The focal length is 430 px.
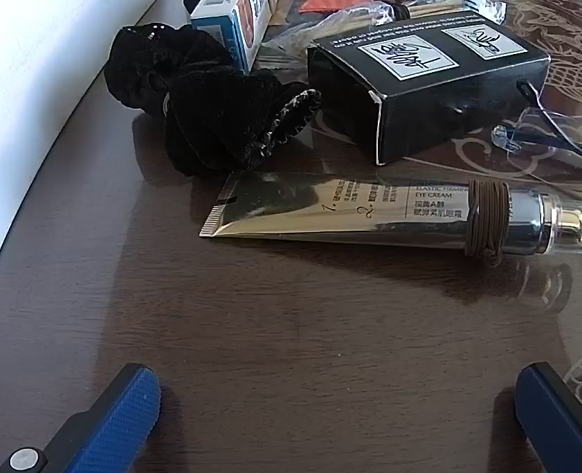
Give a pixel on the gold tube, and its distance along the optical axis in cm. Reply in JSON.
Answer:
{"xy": [344, 210], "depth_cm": 13.4}

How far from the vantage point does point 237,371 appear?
0.117 m

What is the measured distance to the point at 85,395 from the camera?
0.115 meters

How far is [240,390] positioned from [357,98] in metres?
0.109

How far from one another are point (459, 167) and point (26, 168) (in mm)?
197

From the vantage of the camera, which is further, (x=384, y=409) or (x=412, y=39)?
(x=412, y=39)

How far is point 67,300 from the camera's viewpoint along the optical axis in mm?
138

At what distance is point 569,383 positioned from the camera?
10.1cm

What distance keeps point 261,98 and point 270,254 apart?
0.054 m

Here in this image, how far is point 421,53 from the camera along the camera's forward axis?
0.156m

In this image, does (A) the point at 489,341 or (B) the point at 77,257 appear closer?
(A) the point at 489,341

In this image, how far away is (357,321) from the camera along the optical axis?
0.405 feet

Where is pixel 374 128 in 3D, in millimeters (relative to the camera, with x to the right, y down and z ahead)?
(30, -40, 150)

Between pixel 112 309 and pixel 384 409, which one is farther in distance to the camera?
pixel 112 309

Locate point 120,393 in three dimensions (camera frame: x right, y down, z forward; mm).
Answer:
(-42, 37, 92)

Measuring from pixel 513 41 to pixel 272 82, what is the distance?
0.383ft

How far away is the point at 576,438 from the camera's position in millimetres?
66

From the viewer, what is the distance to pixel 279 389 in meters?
0.113
